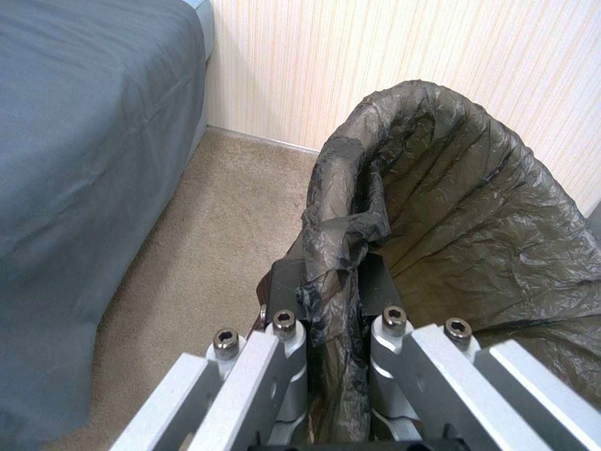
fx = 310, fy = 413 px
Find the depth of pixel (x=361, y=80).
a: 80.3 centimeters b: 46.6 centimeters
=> a
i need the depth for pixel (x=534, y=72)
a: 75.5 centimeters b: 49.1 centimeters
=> a
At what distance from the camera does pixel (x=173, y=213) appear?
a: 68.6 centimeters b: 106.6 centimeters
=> a
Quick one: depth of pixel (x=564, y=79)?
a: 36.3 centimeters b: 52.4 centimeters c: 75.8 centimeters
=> c
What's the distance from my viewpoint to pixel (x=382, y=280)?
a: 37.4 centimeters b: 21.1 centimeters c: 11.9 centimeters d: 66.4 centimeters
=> c
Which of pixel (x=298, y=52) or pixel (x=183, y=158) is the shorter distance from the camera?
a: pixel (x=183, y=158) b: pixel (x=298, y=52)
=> a
